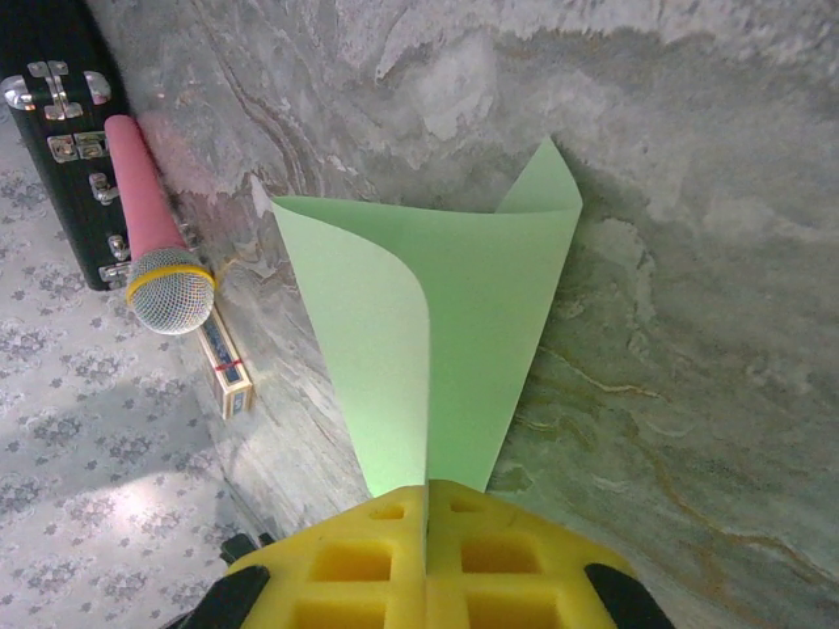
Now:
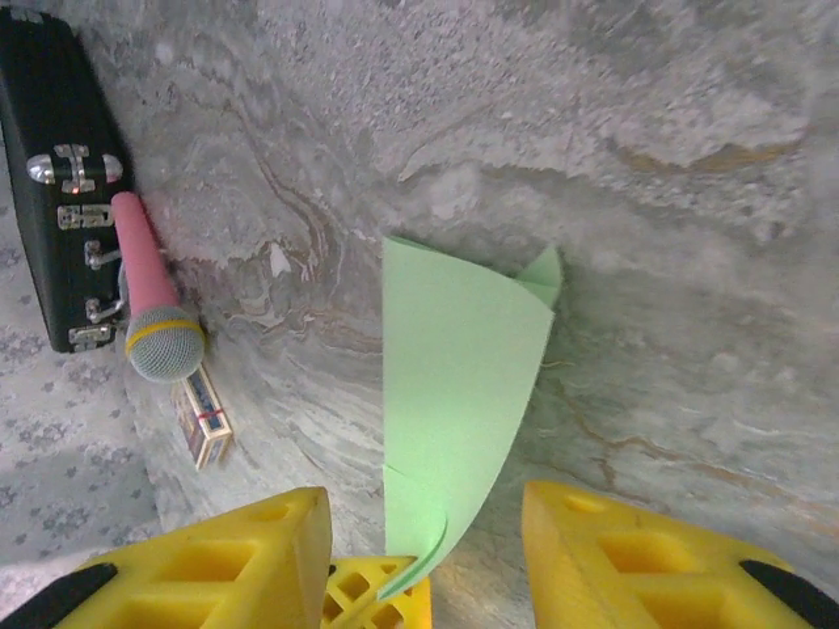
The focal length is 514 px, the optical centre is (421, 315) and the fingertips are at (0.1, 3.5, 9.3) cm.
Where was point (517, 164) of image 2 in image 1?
[560, 27]
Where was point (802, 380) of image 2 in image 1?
out of view
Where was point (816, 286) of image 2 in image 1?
out of view
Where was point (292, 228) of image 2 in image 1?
[267, 155]
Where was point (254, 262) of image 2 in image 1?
[239, 199]
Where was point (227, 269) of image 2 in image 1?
[218, 205]
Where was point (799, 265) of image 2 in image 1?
out of view
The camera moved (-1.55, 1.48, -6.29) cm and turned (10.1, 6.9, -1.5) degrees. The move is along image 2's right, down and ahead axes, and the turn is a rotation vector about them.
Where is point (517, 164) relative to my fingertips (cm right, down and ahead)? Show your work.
In image 1: (560, 27)
Lens distortion: small
With the camera's turn undone = (560, 27) rotated by (-10.1, -6.9, 1.5) degrees = (493, 144)
Parallax in x = 493 - 517 = -24 px
Pixels from centre = 493 - 421 = 72 px
Depth = (focal length * move right - pixels from centre * move ahead) / parallax = (514 * (-1.55) - 72 * (-6.29)) / (-24) = (-796.7 - (-452.88)) / (-24) = -343.82 / (-24) = 14.3 cm
Right of the camera = (x - centre x) * depth / focal length = (517 - 421) * 14.3 / 514 = 2.7 cm
Down from the camera = (y - centre y) * depth / focal length = (164 - 315) * 14.3 / 514 = -4.2 cm
From the fingertips = (right, down, depth) - fingertips = (2.7, -4.2, 14.3) - (0.1, 3.5, 9.3) = (2.6, -7.7, 5.0) cm
Between the fingers? no
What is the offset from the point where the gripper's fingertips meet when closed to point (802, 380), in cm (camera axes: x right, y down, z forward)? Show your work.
In image 1: out of view, so can't triangulate
Estimated depth: about 10.5 cm
Right of the camera = (x - centre x) * depth / focal length = (802 - 421) * 10.5 / 514 = 7.8 cm
Down from the camera = (y - centre y) * depth / focal length = (380 - 315) * 10.5 / 514 = 1.3 cm
From the fingertips = (right, down, depth) - fingertips = (7.8, 1.3, 10.5) - (0.1, 3.5, 9.3) = (7.7, -2.2, 1.2) cm
Between the fingers? no
